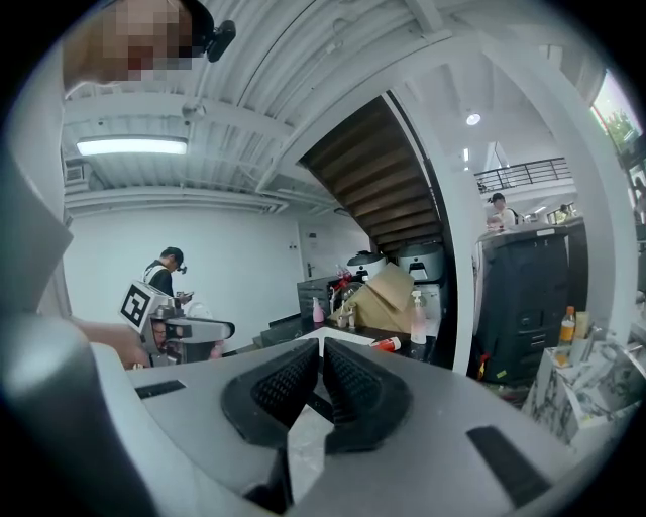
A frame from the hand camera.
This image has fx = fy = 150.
Measured from the camera, the point at 400,207 is 7.2 feet away.
From the viewpoint of this photo, the point at 407,331 is 2.5 feet away.
The point at 185,260 appears at a camera distance of 6.2 feet.
